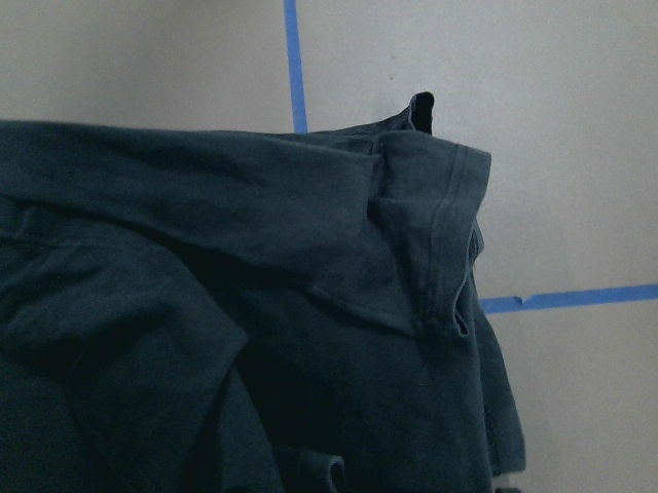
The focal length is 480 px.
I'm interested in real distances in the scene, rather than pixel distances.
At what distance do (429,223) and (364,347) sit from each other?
3.11 inches

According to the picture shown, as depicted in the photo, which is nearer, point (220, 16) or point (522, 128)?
point (522, 128)

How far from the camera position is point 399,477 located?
247 millimetres

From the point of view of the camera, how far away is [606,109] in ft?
1.187

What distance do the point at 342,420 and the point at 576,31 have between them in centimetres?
35.9

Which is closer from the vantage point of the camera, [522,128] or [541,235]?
[541,235]

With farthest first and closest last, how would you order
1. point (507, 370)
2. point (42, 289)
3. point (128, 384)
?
point (507, 370), point (42, 289), point (128, 384)

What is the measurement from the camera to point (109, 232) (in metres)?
0.276

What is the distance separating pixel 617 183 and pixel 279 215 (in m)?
0.243

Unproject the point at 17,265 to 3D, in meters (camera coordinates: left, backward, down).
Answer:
(0.174, -0.263, 0.011)

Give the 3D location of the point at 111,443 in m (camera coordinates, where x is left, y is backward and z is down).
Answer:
(0.105, -0.228, 0.096)

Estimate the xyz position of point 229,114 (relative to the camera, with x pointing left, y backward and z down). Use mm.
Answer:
(75, -357, -98)

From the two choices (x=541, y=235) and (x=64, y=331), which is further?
(x=541, y=235)

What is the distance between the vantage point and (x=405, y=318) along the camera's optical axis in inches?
10.61

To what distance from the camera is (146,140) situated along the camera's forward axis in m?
0.286

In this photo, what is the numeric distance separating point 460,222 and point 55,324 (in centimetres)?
22.0

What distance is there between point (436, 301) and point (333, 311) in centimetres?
5.8

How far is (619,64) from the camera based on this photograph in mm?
377

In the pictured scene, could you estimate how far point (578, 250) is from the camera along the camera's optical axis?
1.049ft

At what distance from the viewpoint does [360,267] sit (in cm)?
27.7

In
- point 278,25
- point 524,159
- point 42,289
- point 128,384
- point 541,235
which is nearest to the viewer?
point 128,384

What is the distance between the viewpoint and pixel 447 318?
258 millimetres
